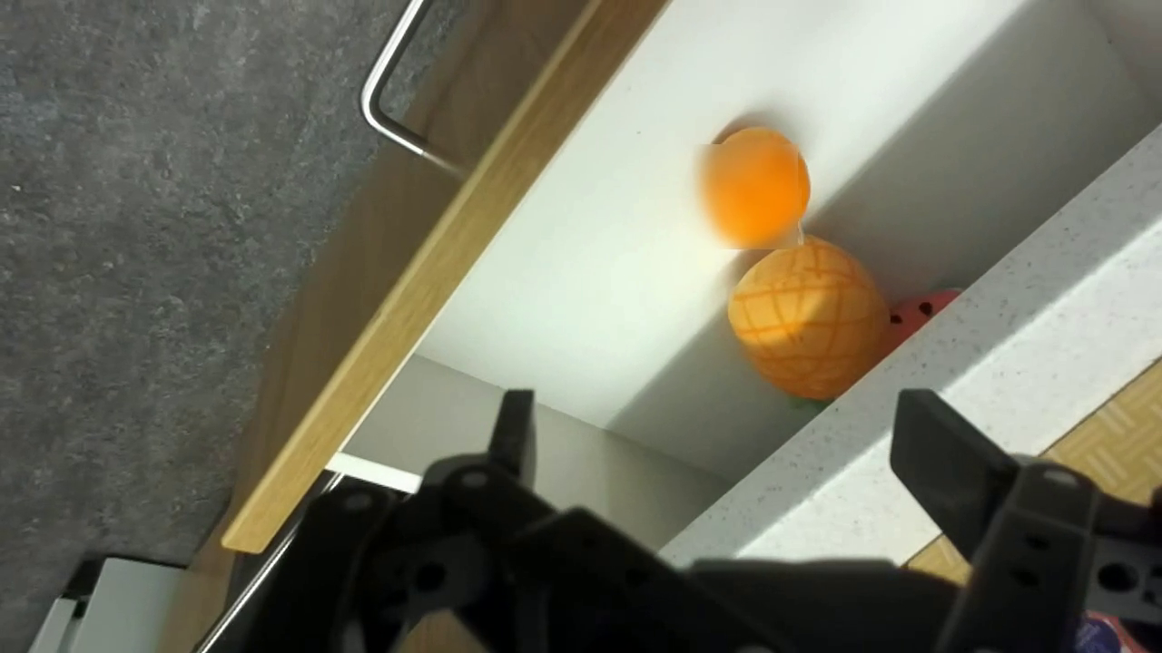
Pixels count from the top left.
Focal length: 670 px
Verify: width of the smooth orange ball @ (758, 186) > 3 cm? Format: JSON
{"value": true}
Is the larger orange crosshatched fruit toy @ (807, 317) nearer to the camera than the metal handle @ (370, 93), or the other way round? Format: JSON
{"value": "metal handle"}
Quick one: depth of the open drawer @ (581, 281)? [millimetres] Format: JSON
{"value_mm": 383}
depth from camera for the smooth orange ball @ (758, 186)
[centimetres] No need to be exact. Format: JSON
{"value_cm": 32}
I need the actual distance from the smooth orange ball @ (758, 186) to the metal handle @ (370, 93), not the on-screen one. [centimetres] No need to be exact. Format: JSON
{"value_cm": 18}
